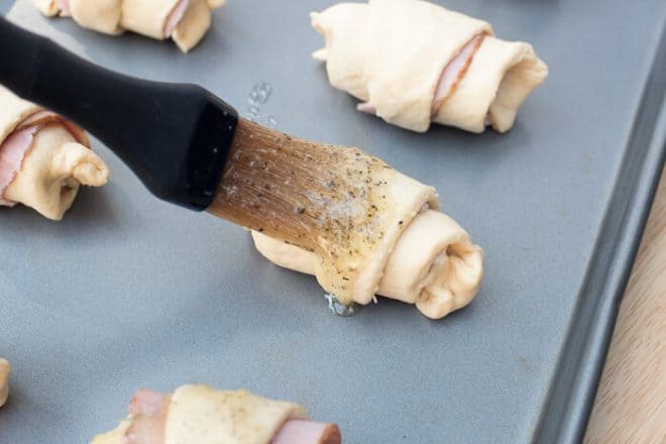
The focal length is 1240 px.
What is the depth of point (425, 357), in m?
0.427
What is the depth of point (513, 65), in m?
0.454
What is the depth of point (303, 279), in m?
0.443
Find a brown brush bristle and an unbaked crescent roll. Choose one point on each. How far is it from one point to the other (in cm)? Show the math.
Brown brush bristle: at (304, 195), depth ≈ 40.9 cm
Unbaked crescent roll: at (410, 263), depth ≈ 41.4 cm
Offset in the image plane ≈ 4.2 cm
Depth offset = 41.4 - 40.9 = 0.5 cm
Total distance = √(offset in the image plane² + depth offset²) = √(4.2² + 0.5²) = 4.2 cm
